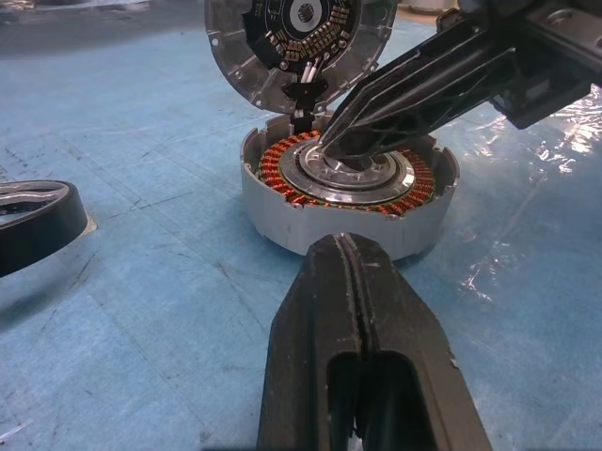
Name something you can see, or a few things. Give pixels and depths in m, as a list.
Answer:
- copper windings (272, 169): 0.160 m

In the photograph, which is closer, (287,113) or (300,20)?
(300,20)

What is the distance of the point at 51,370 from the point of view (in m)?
0.112

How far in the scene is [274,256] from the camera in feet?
0.516

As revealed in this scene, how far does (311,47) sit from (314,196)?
0.083 metres

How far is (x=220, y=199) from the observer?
189 millimetres

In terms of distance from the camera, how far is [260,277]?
14.7cm

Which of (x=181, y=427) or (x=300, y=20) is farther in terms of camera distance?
(x=300, y=20)

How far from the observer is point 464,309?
0.142 meters

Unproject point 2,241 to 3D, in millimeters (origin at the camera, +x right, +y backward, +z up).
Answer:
(-90, -111, -5)

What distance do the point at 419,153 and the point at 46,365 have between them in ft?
0.565

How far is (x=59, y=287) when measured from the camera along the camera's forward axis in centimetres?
13.8

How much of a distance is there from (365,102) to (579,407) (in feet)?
0.407

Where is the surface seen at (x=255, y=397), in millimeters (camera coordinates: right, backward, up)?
(-14, -108, -50)

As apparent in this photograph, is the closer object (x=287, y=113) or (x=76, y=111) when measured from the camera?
(x=287, y=113)

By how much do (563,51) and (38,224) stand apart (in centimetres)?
17.4

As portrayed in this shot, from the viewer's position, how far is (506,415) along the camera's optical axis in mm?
109

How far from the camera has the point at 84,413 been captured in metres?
0.102
